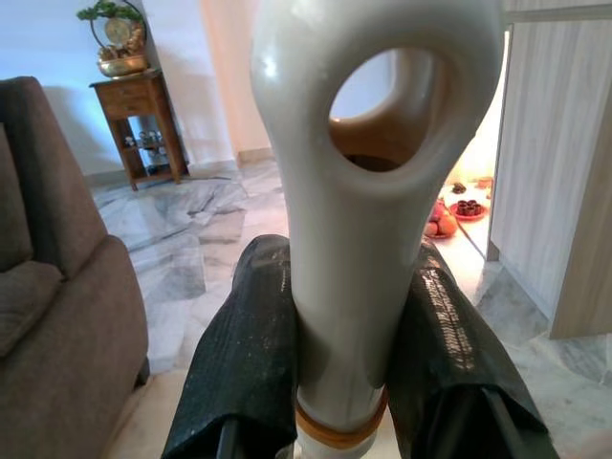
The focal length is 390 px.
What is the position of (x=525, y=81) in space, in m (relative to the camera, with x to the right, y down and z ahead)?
(0.561, -0.381, 1.012)

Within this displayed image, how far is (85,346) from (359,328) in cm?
88.3

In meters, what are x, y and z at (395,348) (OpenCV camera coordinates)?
(0.017, 0.023, 0.076)

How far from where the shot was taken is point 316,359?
0.07 m

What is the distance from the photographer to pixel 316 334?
0.225 ft

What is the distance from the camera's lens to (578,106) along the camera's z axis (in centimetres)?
82.6

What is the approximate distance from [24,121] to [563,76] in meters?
1.14

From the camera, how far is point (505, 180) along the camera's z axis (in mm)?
1183

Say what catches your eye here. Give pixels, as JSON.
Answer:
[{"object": "broom handle", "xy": [367, 192]}]

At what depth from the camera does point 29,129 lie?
77.3cm

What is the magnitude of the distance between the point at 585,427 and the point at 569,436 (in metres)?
0.04

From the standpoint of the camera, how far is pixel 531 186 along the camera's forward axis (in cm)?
104.3

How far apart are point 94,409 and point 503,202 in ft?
3.99

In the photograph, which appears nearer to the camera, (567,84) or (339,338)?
(339,338)

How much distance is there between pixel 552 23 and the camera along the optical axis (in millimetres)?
882

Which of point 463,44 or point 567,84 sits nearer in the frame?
point 463,44

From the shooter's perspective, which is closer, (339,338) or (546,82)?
(339,338)

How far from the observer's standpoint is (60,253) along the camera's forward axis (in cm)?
78.8
